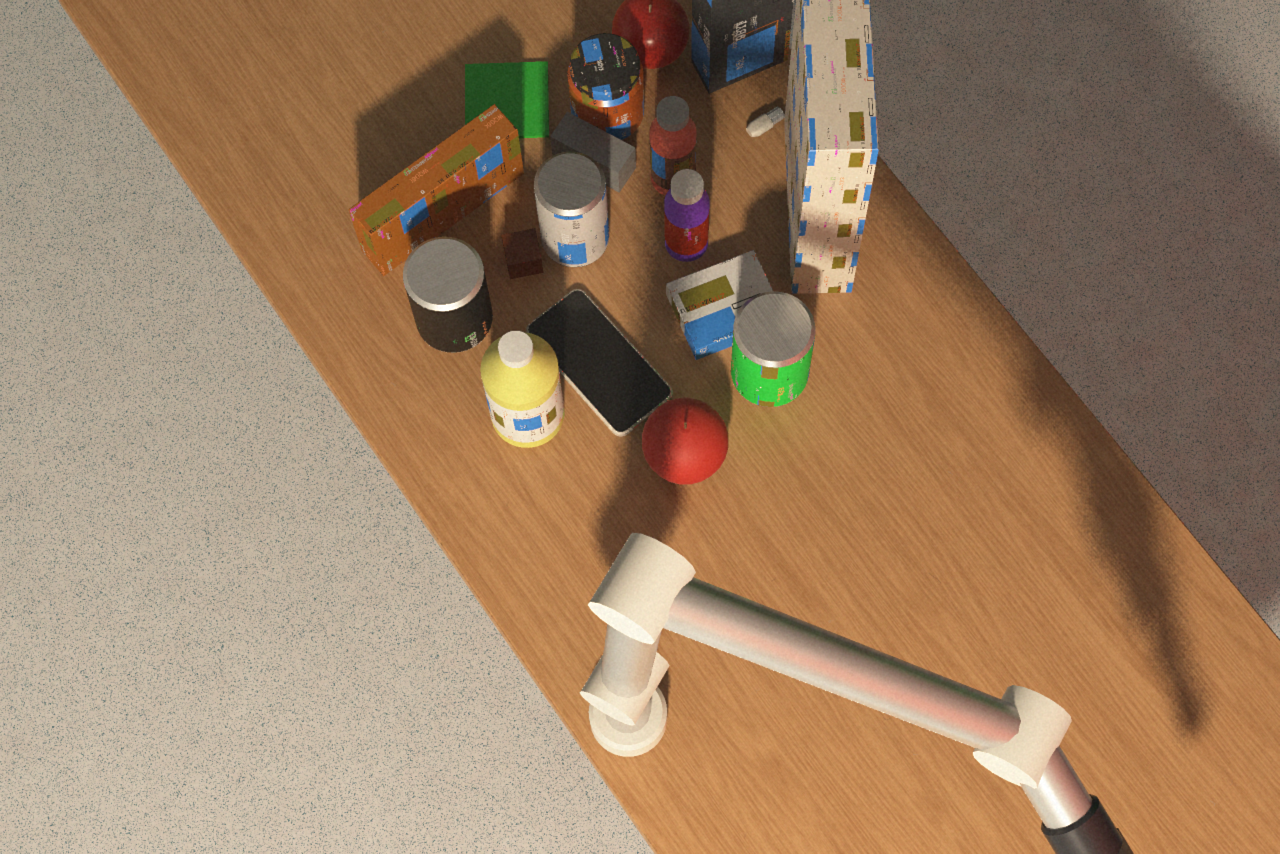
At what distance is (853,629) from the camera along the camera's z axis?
1963 mm

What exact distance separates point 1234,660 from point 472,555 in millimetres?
697

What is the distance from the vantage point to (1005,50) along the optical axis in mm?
2903

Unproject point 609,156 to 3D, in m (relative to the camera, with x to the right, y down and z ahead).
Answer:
(-0.029, -0.260, 2.082)

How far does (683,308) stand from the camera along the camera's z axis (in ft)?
6.707

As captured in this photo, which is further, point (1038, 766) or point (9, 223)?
point (9, 223)

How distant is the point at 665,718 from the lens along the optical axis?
1.906 m

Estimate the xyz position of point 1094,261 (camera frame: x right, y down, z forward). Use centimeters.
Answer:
(58.7, -21.4, 279.6)

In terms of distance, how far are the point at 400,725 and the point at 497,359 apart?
2.723ft

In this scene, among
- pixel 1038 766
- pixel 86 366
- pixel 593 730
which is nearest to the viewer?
pixel 1038 766

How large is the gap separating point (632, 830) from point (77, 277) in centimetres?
101.8

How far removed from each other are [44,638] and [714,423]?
108.1 centimetres

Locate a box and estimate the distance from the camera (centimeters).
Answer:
(715, 301), 204.6 centimeters

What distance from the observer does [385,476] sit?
8.897 ft

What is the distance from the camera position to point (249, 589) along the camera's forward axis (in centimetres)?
266.4

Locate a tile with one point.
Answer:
[510, 94]

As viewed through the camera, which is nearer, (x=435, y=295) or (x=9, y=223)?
(x=435, y=295)

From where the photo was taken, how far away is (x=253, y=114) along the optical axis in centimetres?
215.2

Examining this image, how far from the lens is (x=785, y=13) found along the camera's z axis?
2.072 m
